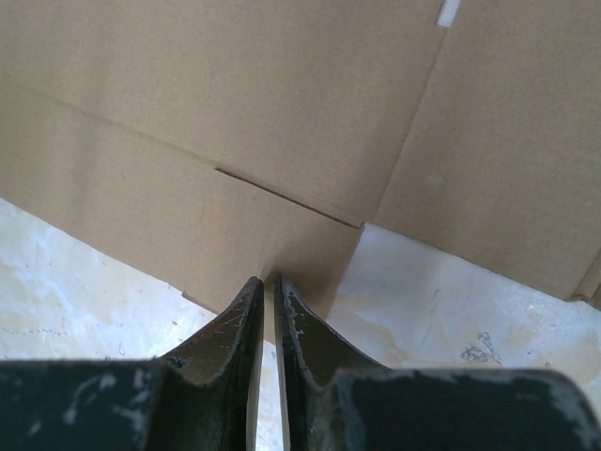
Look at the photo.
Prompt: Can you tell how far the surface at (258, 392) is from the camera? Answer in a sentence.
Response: From where the picture was taken, the surface at (258, 392) is about 16.2 centimetres away.

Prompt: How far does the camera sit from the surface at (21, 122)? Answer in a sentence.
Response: The surface at (21, 122) sits 17.7 centimetres from the camera.

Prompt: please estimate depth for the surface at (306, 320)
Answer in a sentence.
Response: Looking through the camera, the surface at (306, 320) is about 10.0 centimetres away.

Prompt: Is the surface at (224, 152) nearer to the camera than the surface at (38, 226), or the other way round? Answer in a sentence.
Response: For the surface at (38, 226) versus the surface at (224, 152), closer to the camera is the surface at (224, 152).

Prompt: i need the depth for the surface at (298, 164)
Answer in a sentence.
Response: The distance from the camera to the surface at (298, 164) is 13.7 centimetres.

